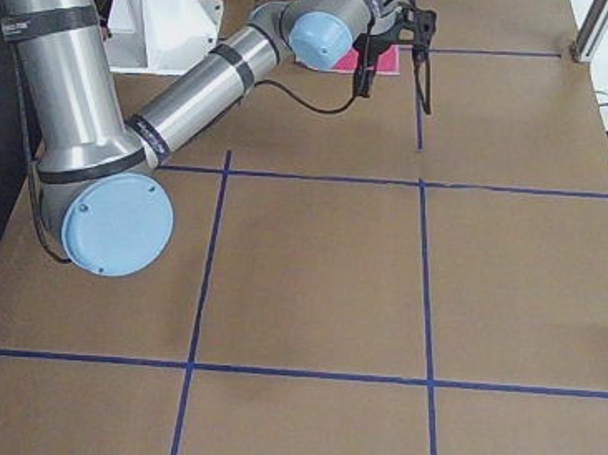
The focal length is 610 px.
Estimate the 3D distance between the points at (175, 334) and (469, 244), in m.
0.56
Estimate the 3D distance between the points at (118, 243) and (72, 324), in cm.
49.6
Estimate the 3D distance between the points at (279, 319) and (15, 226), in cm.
54.1
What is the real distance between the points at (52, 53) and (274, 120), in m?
0.76
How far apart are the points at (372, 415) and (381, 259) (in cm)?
28.5
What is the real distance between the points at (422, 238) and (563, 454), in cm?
42.5
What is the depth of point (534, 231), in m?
1.18
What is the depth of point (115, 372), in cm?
101.5
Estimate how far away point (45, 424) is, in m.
0.97
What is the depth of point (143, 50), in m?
1.43
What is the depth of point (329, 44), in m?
0.80
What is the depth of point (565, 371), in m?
1.02
